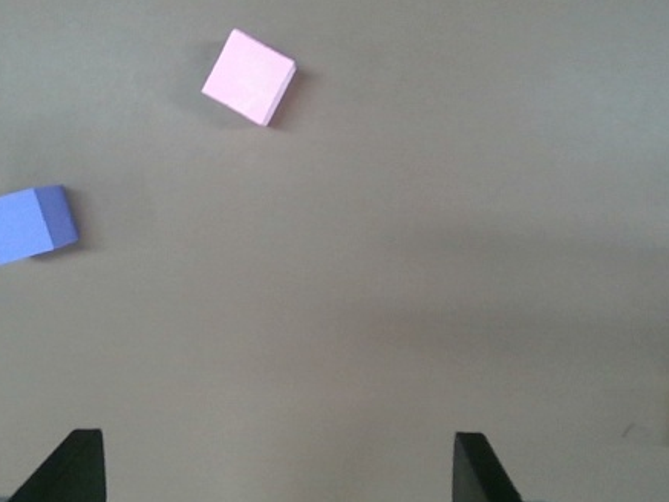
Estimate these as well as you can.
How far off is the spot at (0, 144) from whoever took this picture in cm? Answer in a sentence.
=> From the lens, the spot at (0, 144) is about 58.3 centimetres away.
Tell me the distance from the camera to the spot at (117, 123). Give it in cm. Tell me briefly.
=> The spot at (117, 123) sits 58.2 centimetres from the camera.
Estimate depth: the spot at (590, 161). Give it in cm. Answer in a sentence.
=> Relative to the camera, the spot at (590, 161) sits at a depth of 60.1 centimetres.
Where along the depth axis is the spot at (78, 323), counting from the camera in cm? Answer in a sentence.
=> Looking through the camera, the spot at (78, 323) is about 61.8 centimetres away.
